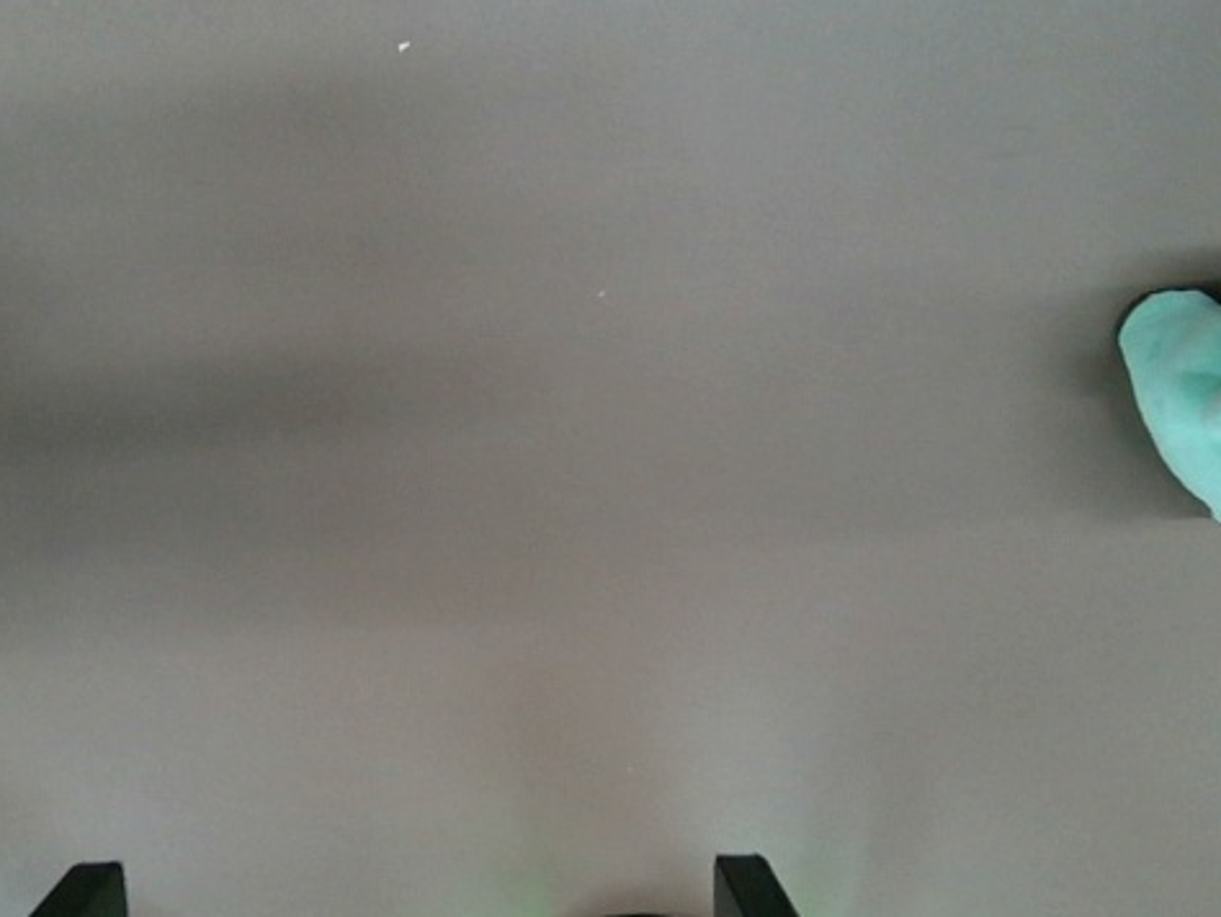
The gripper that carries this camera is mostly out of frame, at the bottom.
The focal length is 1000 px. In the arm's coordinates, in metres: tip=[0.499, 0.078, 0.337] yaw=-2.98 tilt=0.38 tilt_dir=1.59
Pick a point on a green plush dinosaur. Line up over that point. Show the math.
Green plush dinosaur: at (1217, 369)
Where the gripper would land: (497, 296)
Offset right in the image ≈ 0.296 m
Offset up in the image ≈ -0.010 m
Image right, in the arm's axes = (cos(yaw), sin(yaw)) = (cos(-2.98), sin(-2.98)) = (-0.987, -0.161)
Image up, in the arm's axes = (-sin(yaw), cos(yaw)) = (0.161, -0.987)
Move = offset right × image right + offset up × image up = 0.296 × (-0.987, -0.161) + (-0.010) × (0.161, -0.987) = (-0.294, -0.038) m
Target = tip + move = (0.499, 0.078) + (-0.294, -0.038) = (0.205, 0.040) m
Length of the move = √((-0.294)² + (-0.038)²) = 0.296 m
Lined up before moving (within 0.02 m)? 0.296 ≥ 0.02, so no
